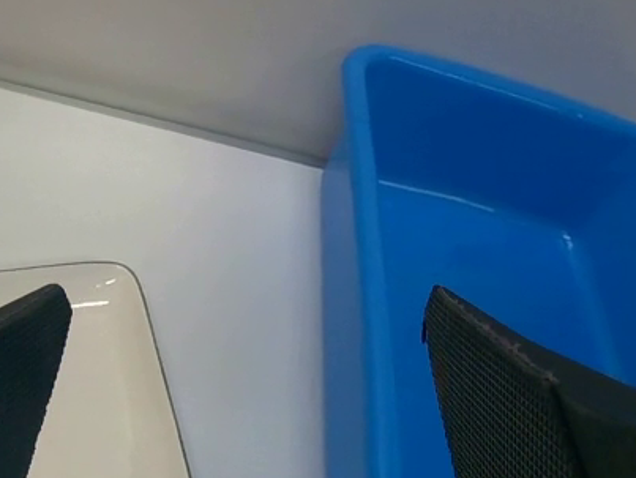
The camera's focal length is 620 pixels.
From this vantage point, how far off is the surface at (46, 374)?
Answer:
About 5.1 in from the camera.
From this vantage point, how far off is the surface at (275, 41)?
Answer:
About 22.2 in from the camera.
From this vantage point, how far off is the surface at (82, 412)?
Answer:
About 16.5 in from the camera.
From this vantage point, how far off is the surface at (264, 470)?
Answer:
About 17.6 in from the camera.
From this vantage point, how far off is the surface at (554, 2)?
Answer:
About 21.4 in from the camera.
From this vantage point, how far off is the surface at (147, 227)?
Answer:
About 20.9 in from the camera.
